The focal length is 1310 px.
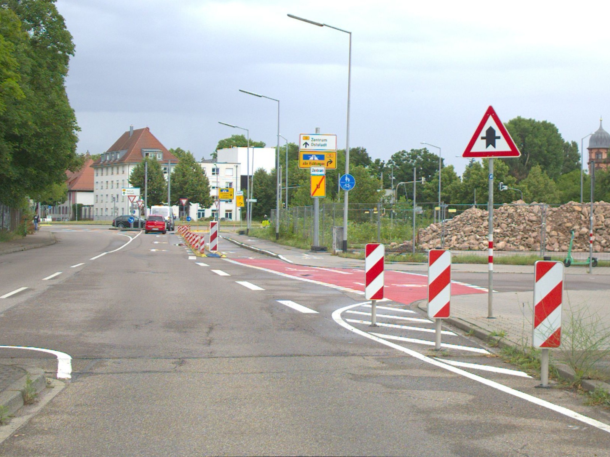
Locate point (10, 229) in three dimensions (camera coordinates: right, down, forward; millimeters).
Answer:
(-14053, 57, 62318)

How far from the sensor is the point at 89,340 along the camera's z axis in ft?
50.6

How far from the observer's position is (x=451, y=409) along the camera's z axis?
33.6 ft

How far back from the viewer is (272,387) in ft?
37.9

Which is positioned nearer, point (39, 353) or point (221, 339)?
point (39, 353)

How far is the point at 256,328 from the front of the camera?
17372 millimetres

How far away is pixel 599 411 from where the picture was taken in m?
10.3

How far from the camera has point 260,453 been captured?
820 centimetres

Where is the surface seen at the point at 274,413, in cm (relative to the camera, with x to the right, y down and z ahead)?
(-23, 140, 996)

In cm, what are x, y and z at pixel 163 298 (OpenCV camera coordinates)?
(-247, 120, 2274)

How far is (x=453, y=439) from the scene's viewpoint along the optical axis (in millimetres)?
8946

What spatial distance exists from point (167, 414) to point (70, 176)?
6560 cm

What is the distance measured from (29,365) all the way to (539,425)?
4.91 meters

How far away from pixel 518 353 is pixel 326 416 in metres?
4.71

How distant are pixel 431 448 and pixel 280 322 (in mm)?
9950

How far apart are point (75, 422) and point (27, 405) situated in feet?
2.40

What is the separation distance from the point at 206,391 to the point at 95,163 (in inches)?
2533

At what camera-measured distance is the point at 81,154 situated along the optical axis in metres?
62.5

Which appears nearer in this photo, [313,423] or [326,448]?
[326,448]

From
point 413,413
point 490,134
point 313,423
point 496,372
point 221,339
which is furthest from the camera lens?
point 490,134

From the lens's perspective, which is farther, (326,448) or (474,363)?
(474,363)

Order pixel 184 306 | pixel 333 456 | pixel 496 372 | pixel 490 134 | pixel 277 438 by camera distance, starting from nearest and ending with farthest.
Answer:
pixel 333 456
pixel 277 438
pixel 496 372
pixel 490 134
pixel 184 306

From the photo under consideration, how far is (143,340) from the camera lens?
1545cm
